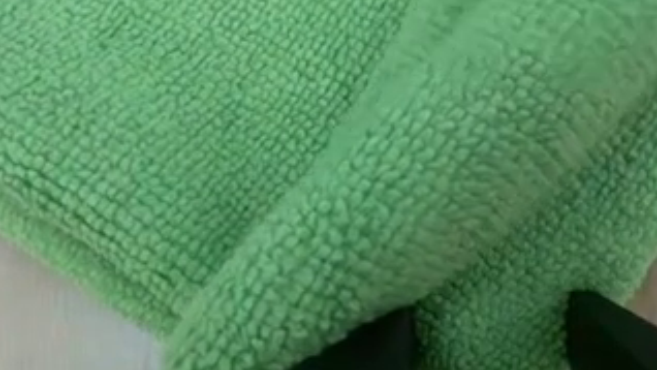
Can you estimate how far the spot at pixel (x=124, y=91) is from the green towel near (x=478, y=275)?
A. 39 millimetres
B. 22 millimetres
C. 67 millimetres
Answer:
C
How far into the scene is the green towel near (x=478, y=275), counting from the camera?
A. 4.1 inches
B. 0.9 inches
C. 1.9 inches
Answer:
A
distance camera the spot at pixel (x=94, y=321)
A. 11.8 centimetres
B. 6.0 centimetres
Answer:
A
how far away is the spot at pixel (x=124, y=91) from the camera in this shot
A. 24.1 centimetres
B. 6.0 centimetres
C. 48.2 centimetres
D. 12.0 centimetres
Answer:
D
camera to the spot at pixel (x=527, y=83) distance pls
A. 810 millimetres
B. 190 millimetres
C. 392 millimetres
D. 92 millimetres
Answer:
D
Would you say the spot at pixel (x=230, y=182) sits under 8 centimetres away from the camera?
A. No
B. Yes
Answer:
A
